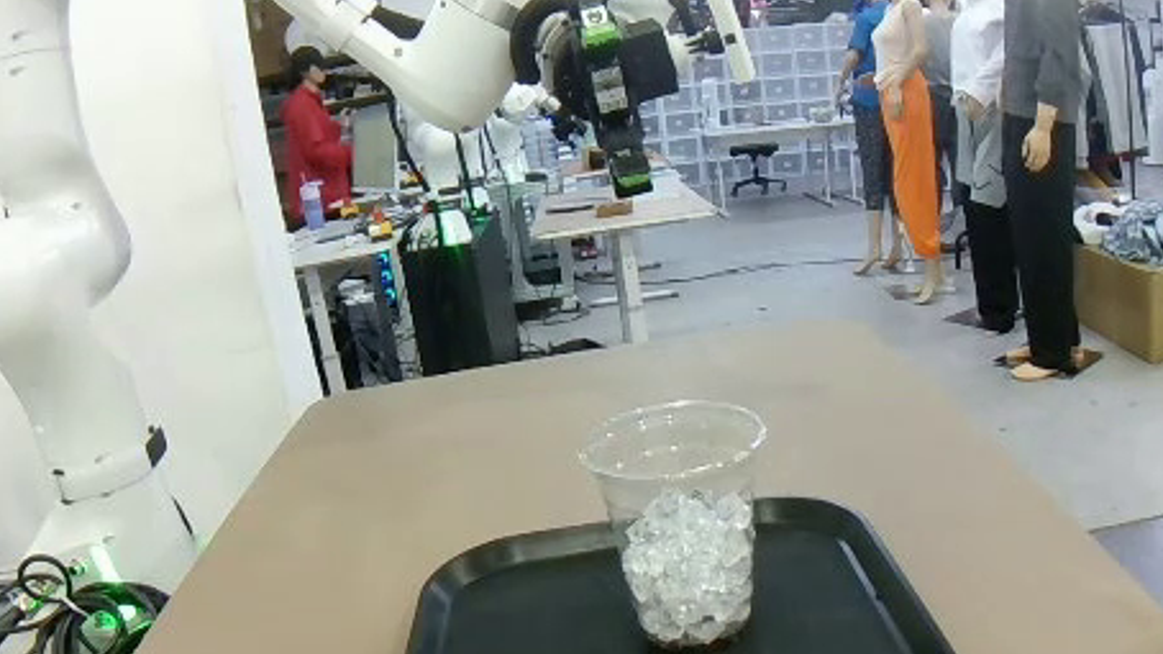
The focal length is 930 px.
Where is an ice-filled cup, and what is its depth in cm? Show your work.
Pixel: (669, 465)
Edges: (656, 641), (675, 403)
Size in the image = sqrt((675 - 656)^2 + (641 - 403)^2) = 239 px
Actual size ≈ 11.5 cm
Depth = focal length * actual size / size in the image = 930 * 11.5 / 239 = 44.7 cm
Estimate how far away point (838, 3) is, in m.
5.29
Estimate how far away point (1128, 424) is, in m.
2.68
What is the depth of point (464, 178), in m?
3.23
